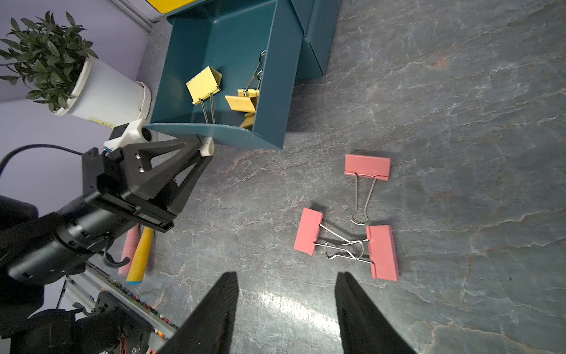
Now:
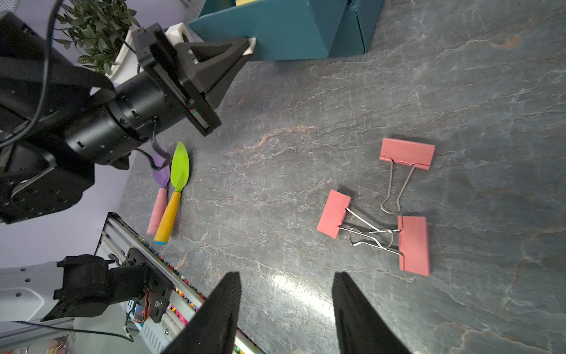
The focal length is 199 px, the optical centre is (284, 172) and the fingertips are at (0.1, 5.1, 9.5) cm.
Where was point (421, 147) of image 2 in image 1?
[379, 161]
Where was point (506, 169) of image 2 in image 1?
[450, 174]
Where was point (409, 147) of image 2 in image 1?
[369, 161]
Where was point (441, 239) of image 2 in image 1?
[405, 243]
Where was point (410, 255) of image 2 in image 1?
[379, 262]
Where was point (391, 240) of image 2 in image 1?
[363, 250]
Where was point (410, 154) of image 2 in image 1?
[370, 168]
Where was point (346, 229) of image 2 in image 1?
[321, 244]
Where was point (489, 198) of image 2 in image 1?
[440, 201]
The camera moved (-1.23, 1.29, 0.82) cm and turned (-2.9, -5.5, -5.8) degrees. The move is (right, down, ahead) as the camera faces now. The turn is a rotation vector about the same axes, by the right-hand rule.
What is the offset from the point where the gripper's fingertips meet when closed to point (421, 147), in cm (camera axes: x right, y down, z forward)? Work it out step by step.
Match in image 1: (379, 161)
Lens distortion: small
Without the rotation = (379, 161) rotated by (2.9, 5.5, 5.8) degrees = (405, 161)
Shift in x = 405 − 421 = -16 px
Pixels from centre = 405 − 284 = 121 px
Depth = (focal length × move right − pixels from centre × move ahead) ÷ shift = (199 × (-1.23) − 121 × 0.82) ÷ (-16) = (-244.77 − 99.22) ÷ (-16) = -343.99 ÷ (-16) = 21.5 cm
Right of the camera ≈ 14.8 cm
Down from the camera ≈ -2.5 cm
Offset = (right, down, depth) − fingertips = (14.8, -2.5, 21.5) − (0.1, 5.1, 9.5) = (14.7, -7.6, 12.0) cm
Would the fingertips close on that exact spot? no
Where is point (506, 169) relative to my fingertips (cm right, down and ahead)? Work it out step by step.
Match in image 1: (450, 174)
Lens distortion: small
Without the rotation = (450, 174) rotated by (2.9, 5.5, 5.8) degrees = (484, 183)
Shift in x = 484 − 506 = -22 px
Pixels from centre = 484 − 284 = 200 px
Depth = (focal length × move right − pixels from centre × move ahead) ÷ shift = (199 × (-1.23) − 200 × 0.82) ÷ (-22) = (-244.77 − 164) ÷ (-22) = -408.77 ÷ (-22) = 18.6 cm
Right of the camera ≈ 20.9 cm
Down from the camera ≈ -0.3 cm
Offset = (right, down, depth) − fingertips = (20.9, -0.3, 18.6) − (0.1, 5.1, 9.5) = (20.8, -5.4, 9.1) cm
Would the fingertips close on that exact spot? no
